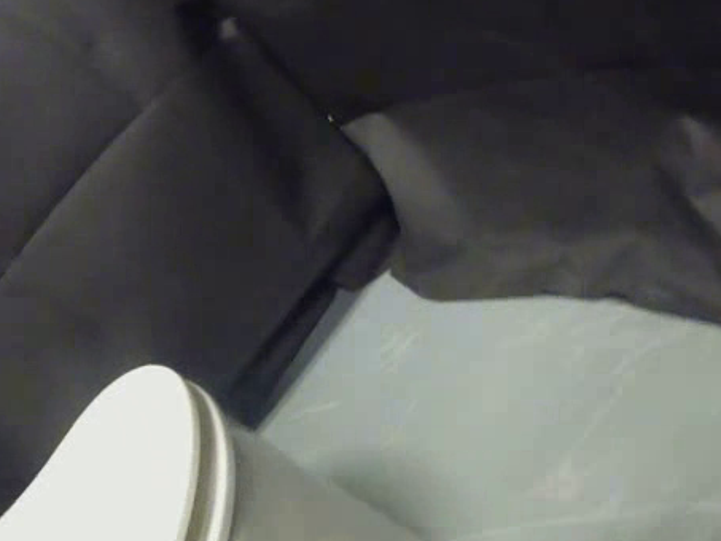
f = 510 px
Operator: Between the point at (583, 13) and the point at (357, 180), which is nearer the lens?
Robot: point at (583, 13)
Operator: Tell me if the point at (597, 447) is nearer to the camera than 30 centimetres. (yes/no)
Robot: No.
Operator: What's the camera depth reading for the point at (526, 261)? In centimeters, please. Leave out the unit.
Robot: 85.6
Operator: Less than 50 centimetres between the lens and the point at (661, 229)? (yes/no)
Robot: No.
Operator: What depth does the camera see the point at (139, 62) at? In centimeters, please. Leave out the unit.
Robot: 76.3
